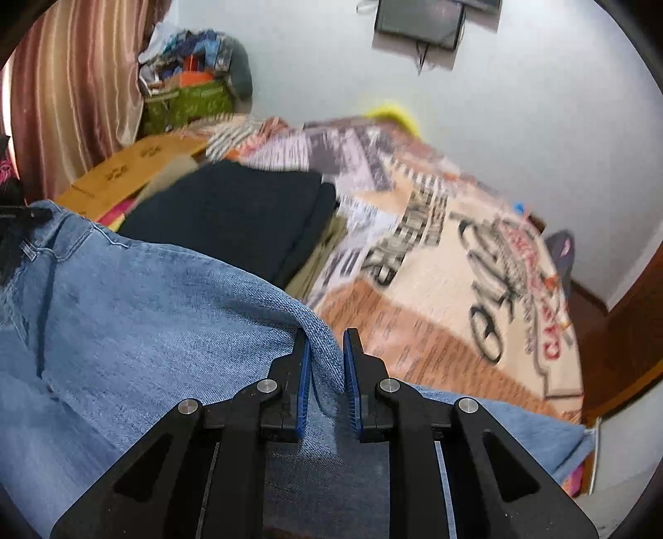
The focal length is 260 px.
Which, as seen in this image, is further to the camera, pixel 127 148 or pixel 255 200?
pixel 127 148

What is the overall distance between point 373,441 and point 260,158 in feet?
1.74

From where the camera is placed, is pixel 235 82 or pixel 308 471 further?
pixel 235 82

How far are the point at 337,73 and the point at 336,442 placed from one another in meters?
1.48

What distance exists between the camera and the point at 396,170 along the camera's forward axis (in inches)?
17.99

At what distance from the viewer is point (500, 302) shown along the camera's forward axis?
24.1 centimetres

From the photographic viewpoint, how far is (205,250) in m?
0.24

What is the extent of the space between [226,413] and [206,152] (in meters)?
0.79

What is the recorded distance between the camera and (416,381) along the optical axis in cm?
18.7

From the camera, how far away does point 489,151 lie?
39.66 inches

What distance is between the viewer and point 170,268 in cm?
16.3

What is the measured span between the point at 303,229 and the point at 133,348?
0.20 m

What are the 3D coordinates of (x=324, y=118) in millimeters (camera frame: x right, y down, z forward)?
(0, -883, 1257)

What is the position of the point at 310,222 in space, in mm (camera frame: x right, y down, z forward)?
(-14, -56, 272)

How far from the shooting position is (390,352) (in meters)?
0.20

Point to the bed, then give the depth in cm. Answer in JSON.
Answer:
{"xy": [435, 290], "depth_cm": 23.7}

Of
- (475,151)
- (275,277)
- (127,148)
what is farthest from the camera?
(475,151)

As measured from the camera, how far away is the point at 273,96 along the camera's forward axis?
4.069 feet
